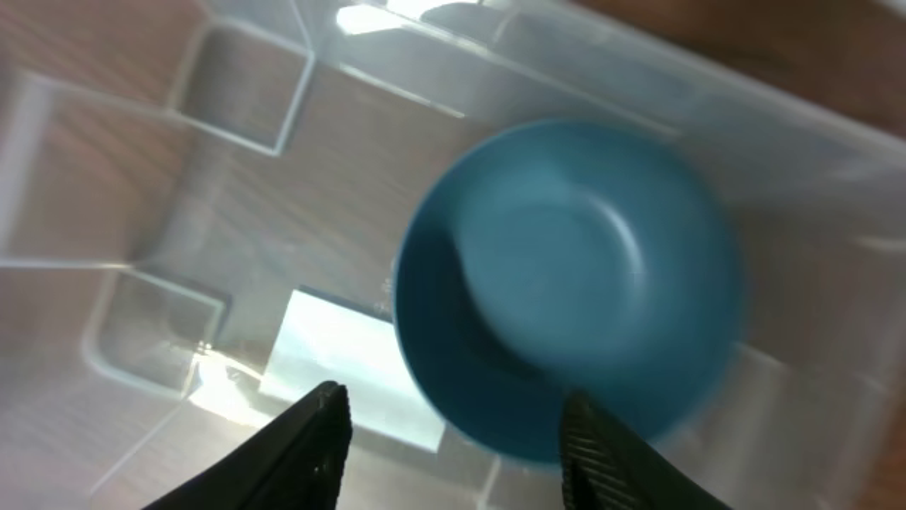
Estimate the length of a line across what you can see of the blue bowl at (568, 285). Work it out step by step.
Real size ≈ 16.5 cm
Edge pixels: (397, 325), (737, 250)
Apparent size = √((737 - 397)² + (325 - 250)²) = 348 px
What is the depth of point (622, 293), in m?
0.25
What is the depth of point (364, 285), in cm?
29.8
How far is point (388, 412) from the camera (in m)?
0.30
